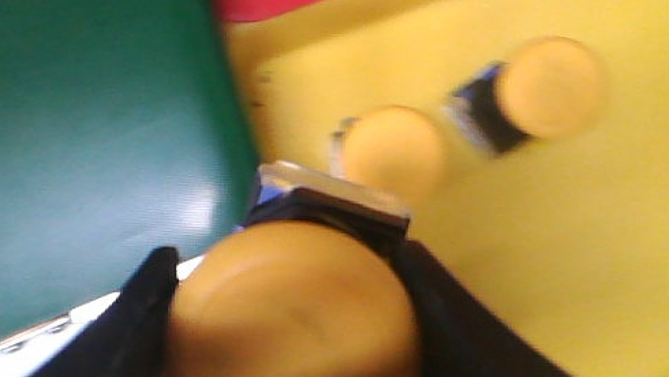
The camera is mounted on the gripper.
**Question:** Let me check the distance from the yellow tray located at column 585, row 236 to the yellow button located at column 552, row 86.
[a] 103 mm [b] 56 mm
**Answer:** [a] 103 mm

**Question:** is the yellow button located at column 552, row 86 over 20 mm wide
[a] No [b] Yes
**Answer:** [b] Yes

**Question:** How far is the yellow button located at column 552, row 86 from where the picture was taken?
[a] 116 mm [b] 241 mm
**Answer:** [b] 241 mm

